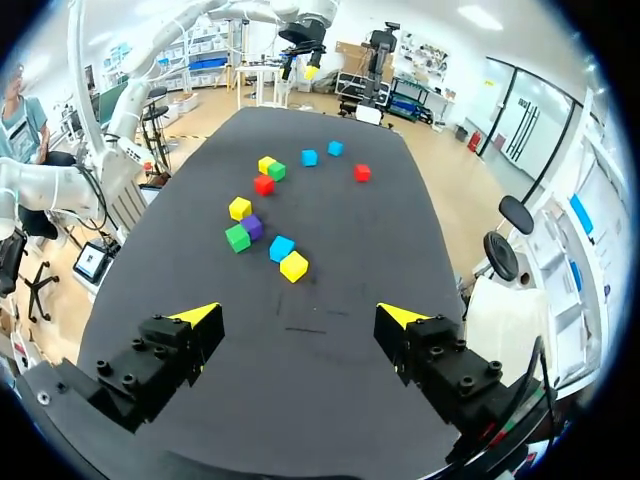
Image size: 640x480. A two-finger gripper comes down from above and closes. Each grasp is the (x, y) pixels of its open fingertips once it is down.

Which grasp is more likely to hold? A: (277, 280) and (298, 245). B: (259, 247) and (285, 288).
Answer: A

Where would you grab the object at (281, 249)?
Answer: [[271, 269], [302, 252]]

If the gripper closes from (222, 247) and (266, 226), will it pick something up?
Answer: Yes

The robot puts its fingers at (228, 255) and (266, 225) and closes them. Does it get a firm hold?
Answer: Yes

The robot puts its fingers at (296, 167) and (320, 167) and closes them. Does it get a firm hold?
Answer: No

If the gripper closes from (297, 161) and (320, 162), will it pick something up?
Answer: Yes

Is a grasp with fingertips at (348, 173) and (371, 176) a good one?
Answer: Yes

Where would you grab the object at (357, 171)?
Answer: [[351, 168], [370, 183]]

